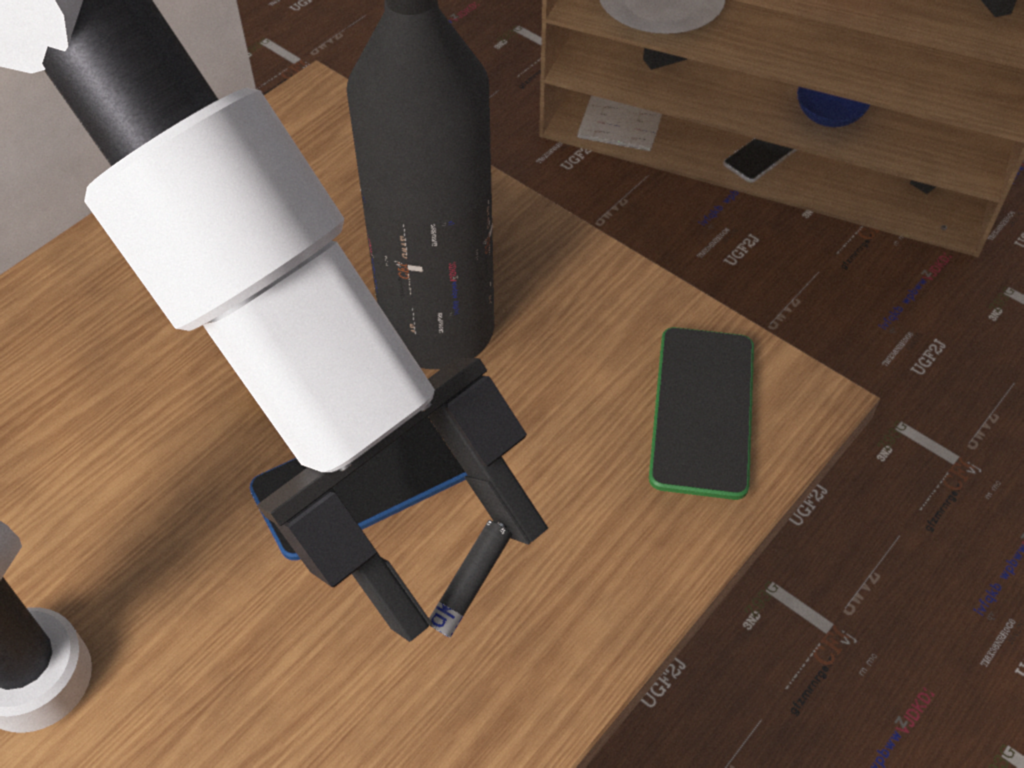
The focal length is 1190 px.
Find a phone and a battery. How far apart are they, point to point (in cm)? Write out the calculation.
Phone: at (703, 414), depth ≈ 86.0 cm
Battery: at (470, 578), depth ≈ 43.0 cm
Offset in the image plane ≈ 16.1 cm
Depth offset = 86.0 − 43.0 = 43.0 cm
Total distance = √(offset in the image plane² + depth offset²) = √(16.1² + 43.0²) = 45.9 cm
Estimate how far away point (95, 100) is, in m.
0.369
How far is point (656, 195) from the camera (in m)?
2.196
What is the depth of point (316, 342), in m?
0.386
